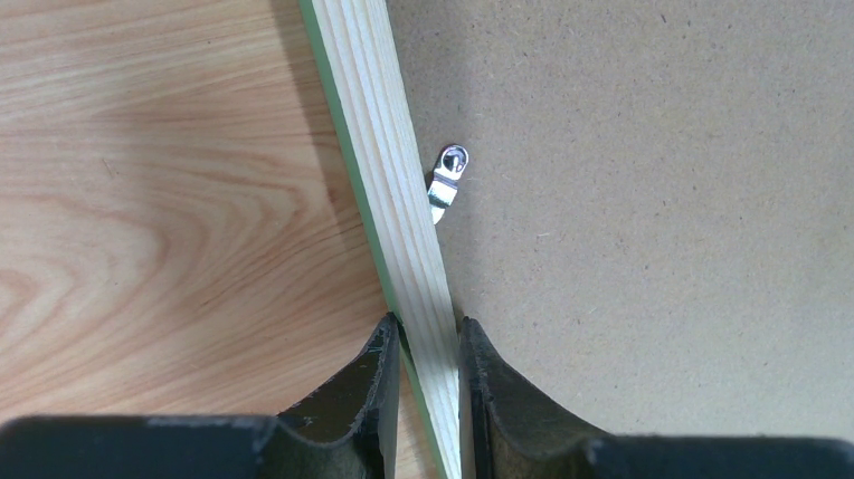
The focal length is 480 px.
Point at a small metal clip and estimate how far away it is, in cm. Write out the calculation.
Position in the image: (452, 162)
Endpoints: (432, 213), (458, 145)
Span in pixels = sqrt((458 - 432)**2 + (213 - 145)**2) = 73 px
Actual span ~ 2.0 cm
Distance from the camera = focal length * actual span / span in pixels = 480 * 2.0 / 73 = 13.2 cm
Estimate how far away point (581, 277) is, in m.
0.168
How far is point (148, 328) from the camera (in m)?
0.130
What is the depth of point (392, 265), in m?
0.133
